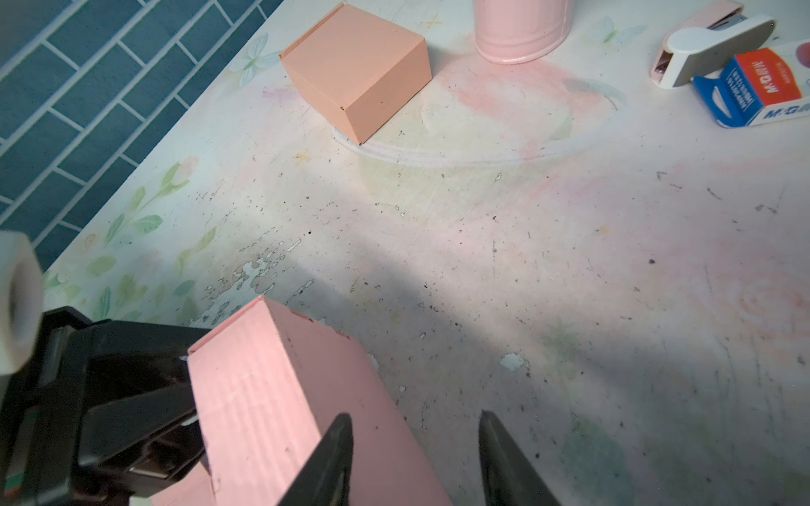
How far does the TCP still need to travel forward to reach the level of the pen carton at x=735, y=100 (cm)? Answer: 16.4 centimeters.
Find: distance between gripper tips and the peach box at x=358, y=64. Report lengths in cm. Answer: 30.9 centimeters.
Report the distance the stapler lies ahead of the fingertips along the gripper's heading. Report lengths in cm. Answer: 18.1 centimeters.
